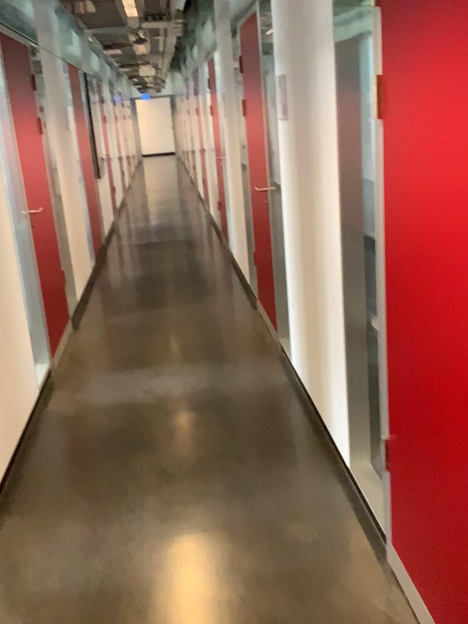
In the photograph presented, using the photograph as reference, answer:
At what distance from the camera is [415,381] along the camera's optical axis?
1.98m

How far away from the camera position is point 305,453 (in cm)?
327

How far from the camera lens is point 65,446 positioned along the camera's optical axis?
11.5ft

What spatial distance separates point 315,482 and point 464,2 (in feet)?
6.90

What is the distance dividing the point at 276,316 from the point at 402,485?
257 cm

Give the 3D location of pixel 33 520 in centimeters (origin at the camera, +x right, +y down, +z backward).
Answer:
(-83, 87, -286)

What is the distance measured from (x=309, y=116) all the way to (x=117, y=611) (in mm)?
1969

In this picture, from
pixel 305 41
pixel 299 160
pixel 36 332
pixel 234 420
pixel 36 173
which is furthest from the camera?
pixel 36 173

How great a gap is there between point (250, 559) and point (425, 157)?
1.57m

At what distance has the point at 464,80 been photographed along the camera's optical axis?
1443 millimetres

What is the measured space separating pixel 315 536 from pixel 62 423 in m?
1.72

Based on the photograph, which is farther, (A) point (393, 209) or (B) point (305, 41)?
(B) point (305, 41)

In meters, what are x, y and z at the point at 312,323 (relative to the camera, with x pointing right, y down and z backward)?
(0.37, 0.05, -3.28)

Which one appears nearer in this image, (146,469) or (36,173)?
(146,469)

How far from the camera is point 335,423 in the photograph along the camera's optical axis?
3.23 m

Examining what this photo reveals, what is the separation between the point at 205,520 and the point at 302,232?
4.29 ft

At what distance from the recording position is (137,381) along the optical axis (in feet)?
14.2

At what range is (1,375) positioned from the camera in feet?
10.3

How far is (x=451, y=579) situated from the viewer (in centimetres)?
183

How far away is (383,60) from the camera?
1.95 metres

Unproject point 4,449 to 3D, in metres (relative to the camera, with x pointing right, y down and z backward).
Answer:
(-1.04, 0.62, -3.11)

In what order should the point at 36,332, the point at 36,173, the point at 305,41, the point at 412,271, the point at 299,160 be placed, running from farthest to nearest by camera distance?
1. the point at 36,173
2. the point at 36,332
3. the point at 299,160
4. the point at 305,41
5. the point at 412,271
